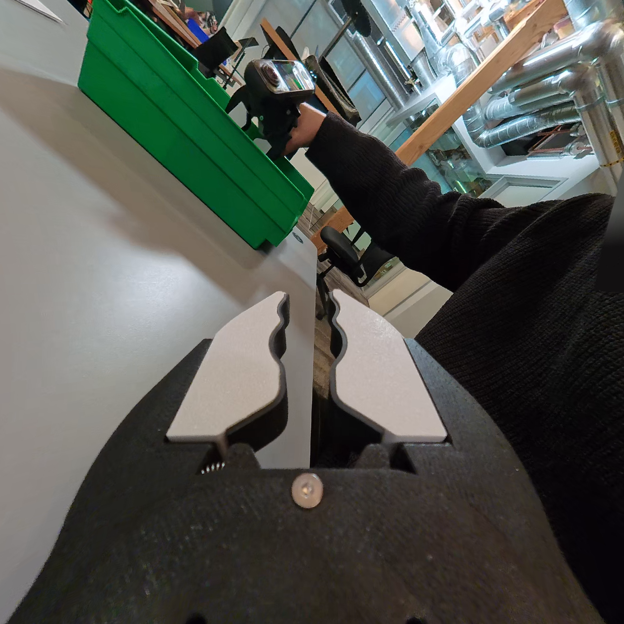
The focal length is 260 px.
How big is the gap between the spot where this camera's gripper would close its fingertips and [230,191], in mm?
260

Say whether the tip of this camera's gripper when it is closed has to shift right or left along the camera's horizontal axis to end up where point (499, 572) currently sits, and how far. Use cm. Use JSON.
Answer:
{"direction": "right", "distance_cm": 3.0}

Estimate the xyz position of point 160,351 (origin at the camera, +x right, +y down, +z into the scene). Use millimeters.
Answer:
(-95, 25, 164)

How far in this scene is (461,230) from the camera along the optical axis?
1.405 ft

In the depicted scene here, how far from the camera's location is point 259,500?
0.048 meters

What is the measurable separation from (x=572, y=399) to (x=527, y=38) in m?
3.272

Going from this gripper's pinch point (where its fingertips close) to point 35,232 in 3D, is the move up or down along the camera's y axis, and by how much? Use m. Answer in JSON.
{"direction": "up", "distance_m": 0.037}

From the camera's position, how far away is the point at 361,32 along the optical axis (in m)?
2.481

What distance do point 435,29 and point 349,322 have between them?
4913mm

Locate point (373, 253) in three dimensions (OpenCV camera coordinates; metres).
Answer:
(0.495, -0.467, 2.095)

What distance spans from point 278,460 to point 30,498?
0.118m

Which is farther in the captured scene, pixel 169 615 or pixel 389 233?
pixel 389 233

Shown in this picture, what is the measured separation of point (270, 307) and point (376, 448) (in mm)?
69

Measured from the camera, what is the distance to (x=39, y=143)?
202mm

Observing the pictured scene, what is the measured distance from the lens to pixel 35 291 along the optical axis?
0.440 feet

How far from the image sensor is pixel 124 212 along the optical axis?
22.4 centimetres

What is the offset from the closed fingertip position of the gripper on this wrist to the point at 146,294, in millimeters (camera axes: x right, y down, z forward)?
(-115, -2, 40)

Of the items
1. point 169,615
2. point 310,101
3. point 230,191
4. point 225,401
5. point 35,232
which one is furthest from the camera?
point 310,101

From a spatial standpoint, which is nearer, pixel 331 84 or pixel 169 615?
pixel 169 615

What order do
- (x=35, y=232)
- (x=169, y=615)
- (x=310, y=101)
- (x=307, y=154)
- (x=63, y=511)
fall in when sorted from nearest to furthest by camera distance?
(x=169, y=615), (x=63, y=511), (x=35, y=232), (x=307, y=154), (x=310, y=101)

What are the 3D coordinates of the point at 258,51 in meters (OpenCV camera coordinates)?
(-0.928, -4.521, 4.543)

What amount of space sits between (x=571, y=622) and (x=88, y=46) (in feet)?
1.608

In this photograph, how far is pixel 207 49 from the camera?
2.563 metres

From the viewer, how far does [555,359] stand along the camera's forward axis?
223mm

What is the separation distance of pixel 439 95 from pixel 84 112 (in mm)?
4483

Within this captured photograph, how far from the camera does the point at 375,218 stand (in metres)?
0.490
